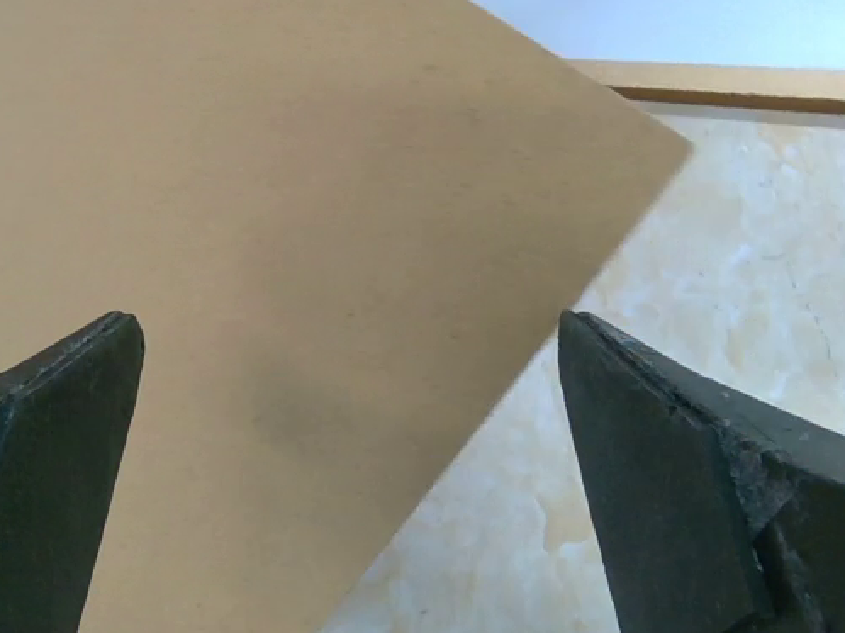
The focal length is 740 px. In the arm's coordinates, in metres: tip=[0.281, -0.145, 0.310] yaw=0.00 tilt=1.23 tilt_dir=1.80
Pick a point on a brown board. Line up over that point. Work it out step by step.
Brown board: at (165, 114)
Where the gripper would land: (422, 354)
Offset right in the picture ≈ -0.074 m
Offset up in the picture ≈ 0.075 m
Picture right, in the arm's axes = (cos(yaw), sin(yaw)) = (cos(0.00), sin(0.00)) = (1.000, 0.000)
Picture up, in the arm's axes = (-sin(yaw), cos(yaw)) = (0.000, 1.000)
Move = offset right × picture right + offset up × picture up = -0.074 × (1.000, 0.000) + 0.075 × (0.000, 1.000) = (-0.074, 0.075) m
Goal = tip + move = (0.281, -0.145) + (-0.074, 0.075) = (0.207, -0.070) m
Length of the move = √((-0.074)² + 0.075²) = 0.105 m
Already lined up (within 0.02 m)? 0.105 ≥ 0.02, so no
